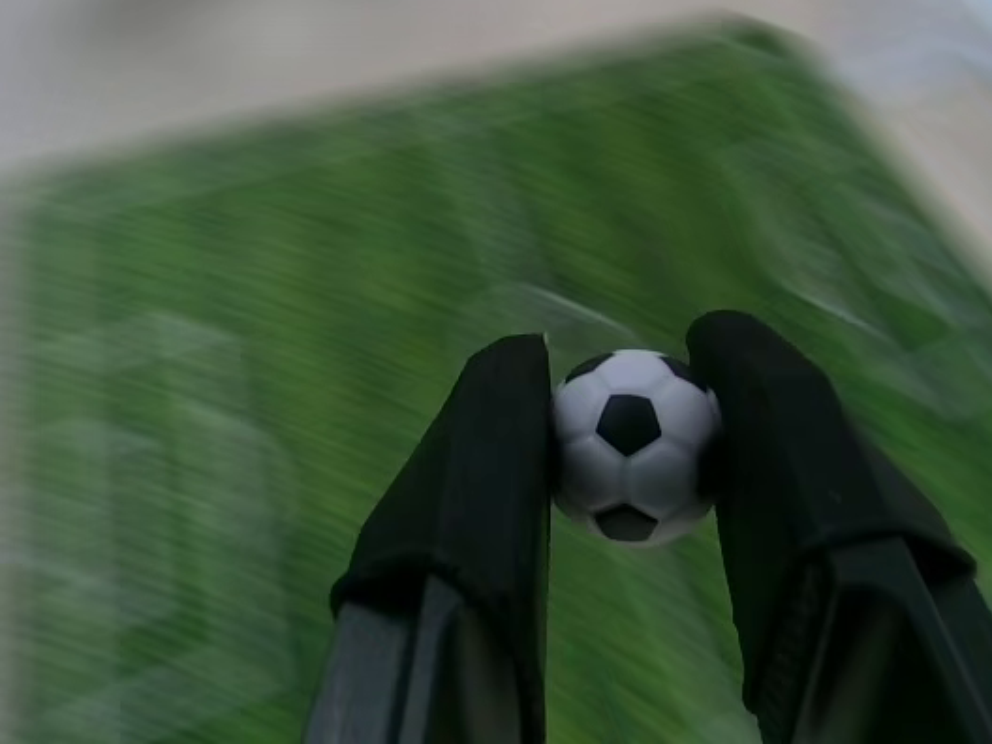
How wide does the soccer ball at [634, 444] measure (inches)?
0.7 in
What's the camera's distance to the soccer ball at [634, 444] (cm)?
8.1 cm
